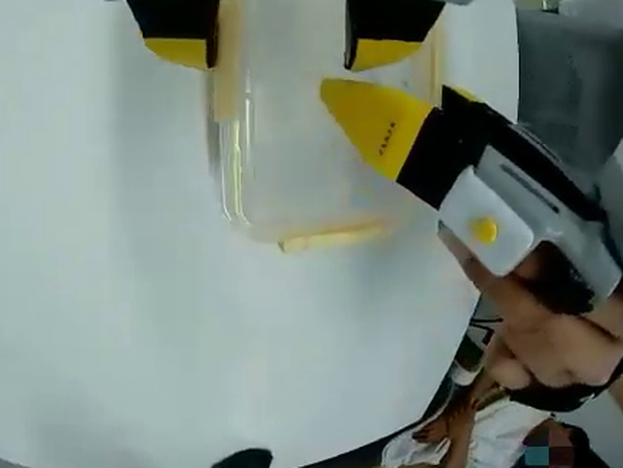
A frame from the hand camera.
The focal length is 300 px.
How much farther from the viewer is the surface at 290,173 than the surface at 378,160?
It's 10.2 cm deeper.
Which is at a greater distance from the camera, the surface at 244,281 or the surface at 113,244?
The surface at 244,281, it's more distant.
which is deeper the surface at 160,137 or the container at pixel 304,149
The container at pixel 304,149 sits farther back.
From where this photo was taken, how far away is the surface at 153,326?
It's roughly 20.8 cm from the lens.
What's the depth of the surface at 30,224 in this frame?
14.0 cm or so.
